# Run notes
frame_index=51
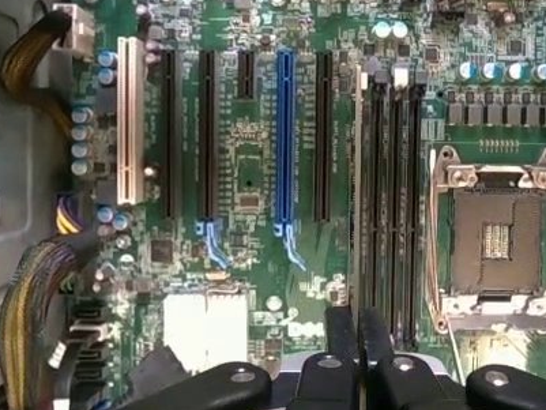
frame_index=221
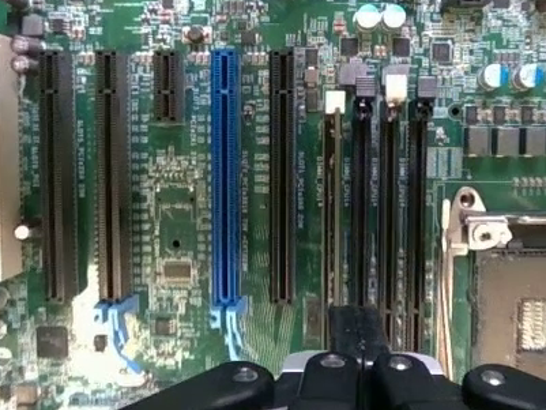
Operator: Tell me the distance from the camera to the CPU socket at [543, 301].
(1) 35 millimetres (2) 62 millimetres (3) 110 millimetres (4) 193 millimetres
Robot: 4
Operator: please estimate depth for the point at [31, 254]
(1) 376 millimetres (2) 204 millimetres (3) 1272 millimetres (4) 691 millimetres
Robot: 2
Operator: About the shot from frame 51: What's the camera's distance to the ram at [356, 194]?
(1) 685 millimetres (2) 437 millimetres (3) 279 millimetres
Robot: 3
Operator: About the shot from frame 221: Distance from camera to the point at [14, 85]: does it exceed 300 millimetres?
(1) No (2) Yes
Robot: 1
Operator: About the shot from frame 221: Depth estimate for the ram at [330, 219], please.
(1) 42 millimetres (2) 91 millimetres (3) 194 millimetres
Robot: 3
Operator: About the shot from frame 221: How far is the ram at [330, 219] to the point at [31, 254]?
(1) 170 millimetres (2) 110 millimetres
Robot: 2
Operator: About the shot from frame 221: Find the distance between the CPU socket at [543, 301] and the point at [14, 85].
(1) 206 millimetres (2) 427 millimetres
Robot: 1
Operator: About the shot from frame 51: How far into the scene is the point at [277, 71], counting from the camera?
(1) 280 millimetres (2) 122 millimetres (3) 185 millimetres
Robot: 1
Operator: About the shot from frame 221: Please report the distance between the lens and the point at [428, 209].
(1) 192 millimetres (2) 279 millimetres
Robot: 1
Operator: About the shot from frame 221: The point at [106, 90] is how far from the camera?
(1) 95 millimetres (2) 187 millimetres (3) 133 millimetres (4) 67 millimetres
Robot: 2
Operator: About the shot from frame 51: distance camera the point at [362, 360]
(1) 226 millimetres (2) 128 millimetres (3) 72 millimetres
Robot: 2
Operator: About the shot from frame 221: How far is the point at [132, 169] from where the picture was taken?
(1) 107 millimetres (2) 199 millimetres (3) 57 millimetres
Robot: 2
